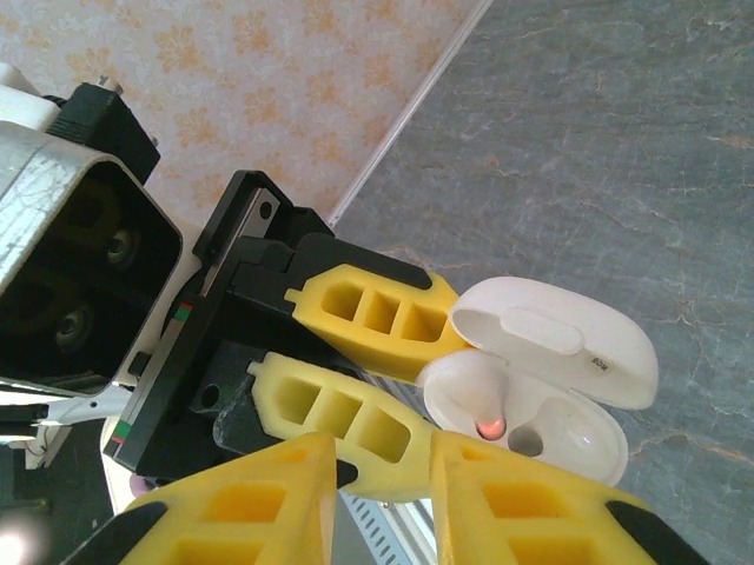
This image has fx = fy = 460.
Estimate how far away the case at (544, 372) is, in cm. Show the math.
Real span ≈ 4.0 cm
Edge pixels: (471, 347), (645, 407)
Span in pixels = √((645 - 471)² + (407 - 347)²) = 184 px
Depth = focal length × real span / span in pixels = 460 × 4.0 / 184 = 10.0 cm
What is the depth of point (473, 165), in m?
0.574
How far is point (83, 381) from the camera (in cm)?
9.4
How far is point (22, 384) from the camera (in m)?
0.081
